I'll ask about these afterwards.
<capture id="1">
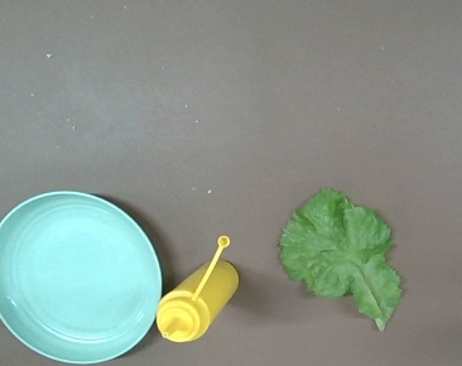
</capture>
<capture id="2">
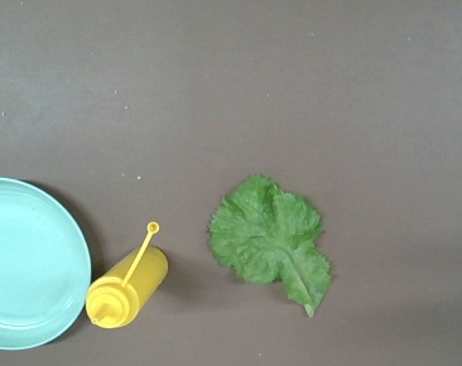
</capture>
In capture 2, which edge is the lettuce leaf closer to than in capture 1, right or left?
left
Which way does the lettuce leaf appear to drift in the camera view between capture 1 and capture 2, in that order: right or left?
left
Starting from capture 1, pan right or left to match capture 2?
right
